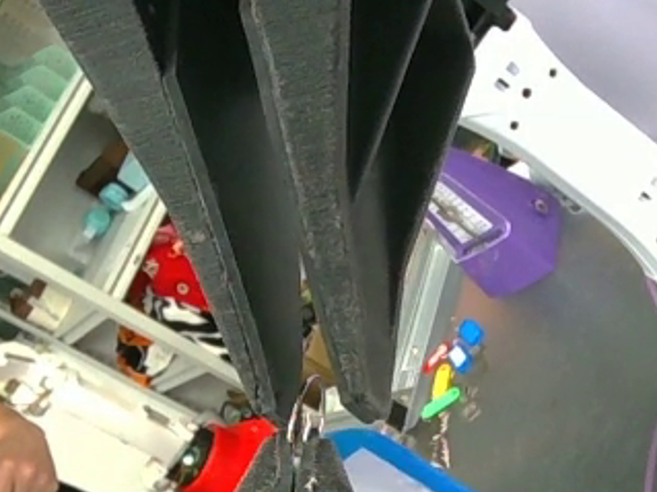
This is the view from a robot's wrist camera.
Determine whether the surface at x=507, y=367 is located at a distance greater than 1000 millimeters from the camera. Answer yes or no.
No
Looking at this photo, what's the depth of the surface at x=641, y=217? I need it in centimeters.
46.7 centimeters
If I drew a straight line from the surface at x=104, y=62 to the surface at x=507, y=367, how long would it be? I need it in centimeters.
74.7 centimeters
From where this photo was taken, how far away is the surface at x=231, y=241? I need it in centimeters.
13.3 centimeters
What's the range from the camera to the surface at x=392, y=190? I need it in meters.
0.144 meters
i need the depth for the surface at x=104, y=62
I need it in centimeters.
12.8 centimeters
